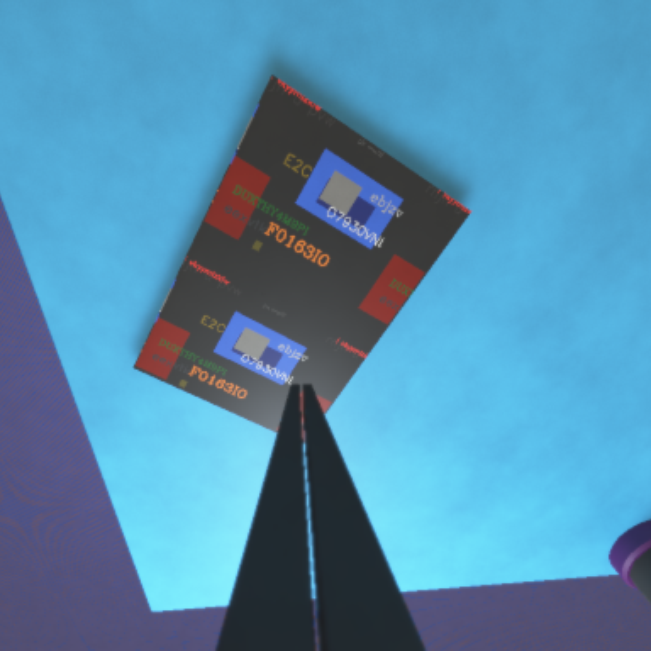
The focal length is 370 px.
How far apart are the jaw tips and the book at (295, 263)?
A: 4.3 cm
B: 14.6 cm
C: 2.3 cm
D: 7.9 cm
B
From the wrist camera view, is the surface at (607, 282) on the gripper's left side?
A: No
B: Yes
A
How far ahead of the fingertips, along the gripper's axis, is the surface at (294, 99)?
A: 3.8 cm
B: 2.0 cm
C: 13.9 cm
D: 7.3 cm
C
